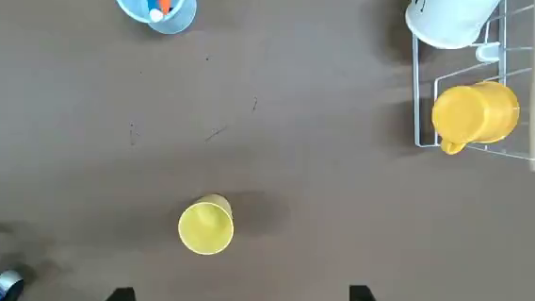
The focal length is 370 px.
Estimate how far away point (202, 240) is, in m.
0.533
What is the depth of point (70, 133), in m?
0.564
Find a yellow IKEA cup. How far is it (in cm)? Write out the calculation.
Position in the image: (481, 111)
Edge pixels: (434, 126), (517, 102)
Apparent span = √((517 − 434)² + (126 − 102)²) = 86 px
Actual span ≈ 10.0 cm
Distance from the camera = focal length × actual span ÷ apparent span = 370 × 10.0 ÷ 86 = 43.0 cm
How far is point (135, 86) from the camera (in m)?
0.551
